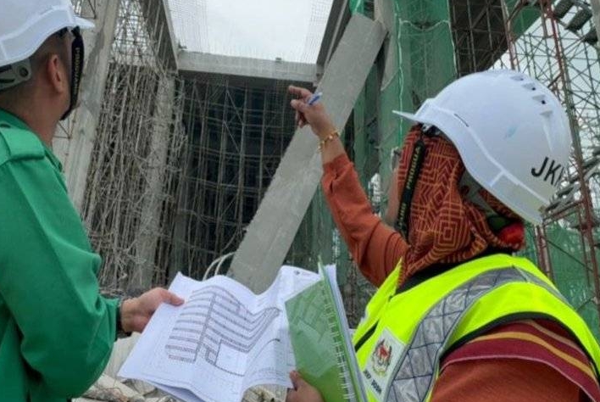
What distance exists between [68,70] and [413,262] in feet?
2.92

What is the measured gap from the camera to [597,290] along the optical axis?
20.5 feet

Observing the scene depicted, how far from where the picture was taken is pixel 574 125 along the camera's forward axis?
7693 millimetres

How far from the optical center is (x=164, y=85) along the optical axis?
490 inches

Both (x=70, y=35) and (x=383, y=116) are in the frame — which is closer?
(x=70, y=35)

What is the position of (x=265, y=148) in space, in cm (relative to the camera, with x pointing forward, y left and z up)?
(1765, 117, 175)

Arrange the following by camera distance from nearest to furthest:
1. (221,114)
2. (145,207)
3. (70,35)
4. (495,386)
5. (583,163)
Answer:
(495,386) → (70,35) → (583,163) → (145,207) → (221,114)

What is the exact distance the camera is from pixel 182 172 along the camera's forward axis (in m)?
15.0

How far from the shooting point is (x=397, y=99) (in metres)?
8.27

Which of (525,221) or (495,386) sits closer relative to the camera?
(495,386)

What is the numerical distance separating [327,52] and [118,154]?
236 inches

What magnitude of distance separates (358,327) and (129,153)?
10.1 metres

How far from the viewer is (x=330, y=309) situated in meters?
0.94

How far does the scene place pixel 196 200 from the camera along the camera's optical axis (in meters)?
15.9

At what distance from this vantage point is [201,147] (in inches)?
579

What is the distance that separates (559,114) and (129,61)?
36.7ft

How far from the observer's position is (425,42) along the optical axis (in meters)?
8.50

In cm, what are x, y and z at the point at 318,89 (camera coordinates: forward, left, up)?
(896, -30, 188)

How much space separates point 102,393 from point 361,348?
3596mm

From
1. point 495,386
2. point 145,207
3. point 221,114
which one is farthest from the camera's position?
point 221,114

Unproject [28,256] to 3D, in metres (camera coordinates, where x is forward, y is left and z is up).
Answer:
(0.85, 0.45, -0.09)

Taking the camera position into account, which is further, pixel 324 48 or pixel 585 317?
pixel 324 48

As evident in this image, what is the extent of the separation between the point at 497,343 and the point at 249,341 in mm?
649
